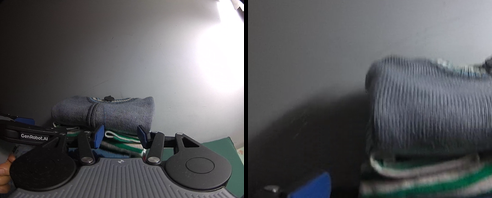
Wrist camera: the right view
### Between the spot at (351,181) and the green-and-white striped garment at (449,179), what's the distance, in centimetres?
28.9

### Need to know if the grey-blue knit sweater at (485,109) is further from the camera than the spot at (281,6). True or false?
false

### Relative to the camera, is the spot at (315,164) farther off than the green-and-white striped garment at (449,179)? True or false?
true

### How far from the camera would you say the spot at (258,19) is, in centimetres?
33.2

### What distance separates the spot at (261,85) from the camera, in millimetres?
378

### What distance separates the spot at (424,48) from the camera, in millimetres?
325

